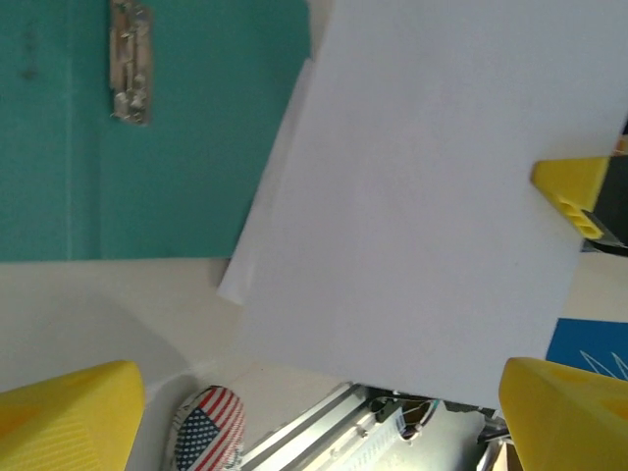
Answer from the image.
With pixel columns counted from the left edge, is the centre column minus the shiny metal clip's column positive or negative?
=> positive
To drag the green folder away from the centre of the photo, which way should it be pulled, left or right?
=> left
